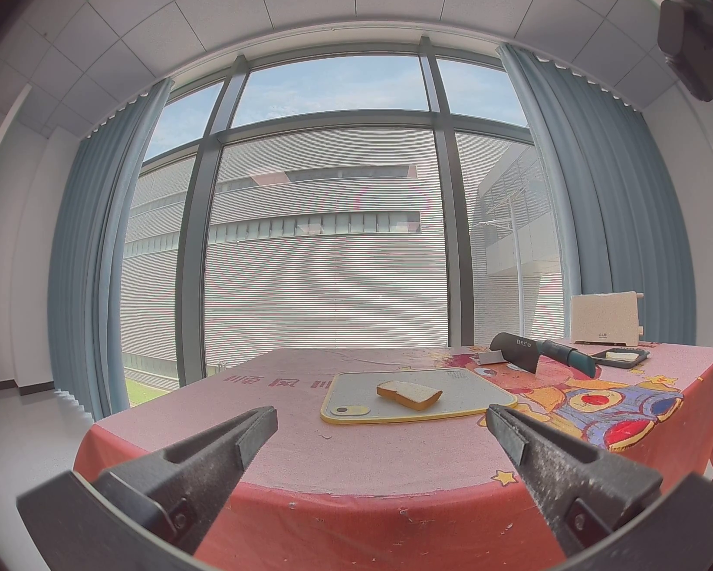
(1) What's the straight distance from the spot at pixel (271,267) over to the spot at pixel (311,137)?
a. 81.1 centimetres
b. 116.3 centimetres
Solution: a
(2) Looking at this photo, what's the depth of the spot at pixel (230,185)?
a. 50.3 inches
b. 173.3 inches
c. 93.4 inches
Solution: a
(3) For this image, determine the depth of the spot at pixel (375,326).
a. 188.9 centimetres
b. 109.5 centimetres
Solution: b
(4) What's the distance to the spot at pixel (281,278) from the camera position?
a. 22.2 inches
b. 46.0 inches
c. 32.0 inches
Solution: b
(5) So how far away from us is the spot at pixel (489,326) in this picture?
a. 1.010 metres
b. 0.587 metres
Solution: a
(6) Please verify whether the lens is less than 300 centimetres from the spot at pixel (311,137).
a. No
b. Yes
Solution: b
